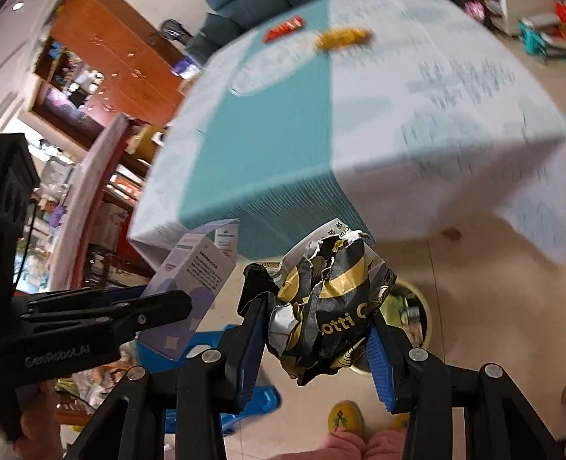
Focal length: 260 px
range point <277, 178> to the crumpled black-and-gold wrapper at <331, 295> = 18.6 cm.
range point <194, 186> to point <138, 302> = 25.1 cm.
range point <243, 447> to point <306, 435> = 31.9 cm.
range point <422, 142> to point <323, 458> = 63.2 cm.
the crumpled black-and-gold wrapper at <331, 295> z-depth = 10.1 cm.
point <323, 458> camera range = 41.5 cm.
